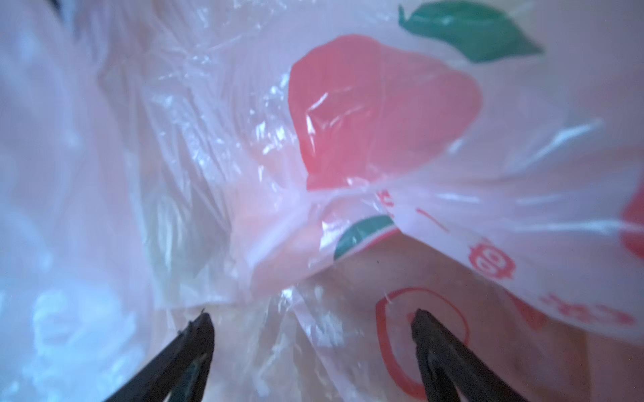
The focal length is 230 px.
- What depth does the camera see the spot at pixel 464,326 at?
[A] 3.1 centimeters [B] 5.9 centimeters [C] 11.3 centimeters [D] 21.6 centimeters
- C
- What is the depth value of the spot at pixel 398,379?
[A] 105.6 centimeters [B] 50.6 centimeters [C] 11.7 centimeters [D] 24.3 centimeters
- C
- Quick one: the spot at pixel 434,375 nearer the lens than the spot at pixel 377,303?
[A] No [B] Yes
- B
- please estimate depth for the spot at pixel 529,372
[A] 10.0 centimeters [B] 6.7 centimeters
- A
